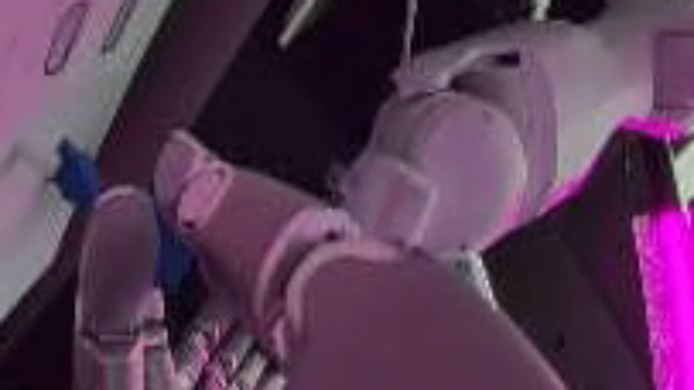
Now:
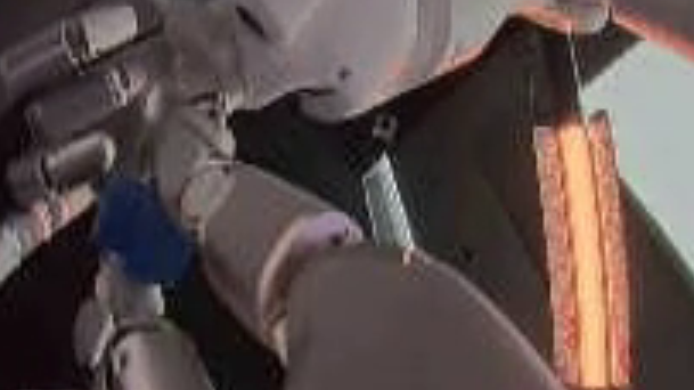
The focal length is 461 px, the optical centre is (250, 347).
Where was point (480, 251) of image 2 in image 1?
[571, 339]
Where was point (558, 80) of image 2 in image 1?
[656, 173]
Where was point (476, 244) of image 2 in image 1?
[571, 334]
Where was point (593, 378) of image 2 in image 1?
out of view
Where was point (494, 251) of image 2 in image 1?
[588, 340]
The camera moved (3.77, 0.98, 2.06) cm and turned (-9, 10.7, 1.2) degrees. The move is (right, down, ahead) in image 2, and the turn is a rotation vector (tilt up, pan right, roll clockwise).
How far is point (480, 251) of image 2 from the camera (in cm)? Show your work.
Match in image 1: (571, 339)
Lens distortion: too large to triangulate
Depth by eye ~ 203.1 cm
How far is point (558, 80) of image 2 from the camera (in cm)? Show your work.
Match in image 1: (656, 173)
Lens distortion: too large to triangulate
Depth by eye ~ 57.7 cm
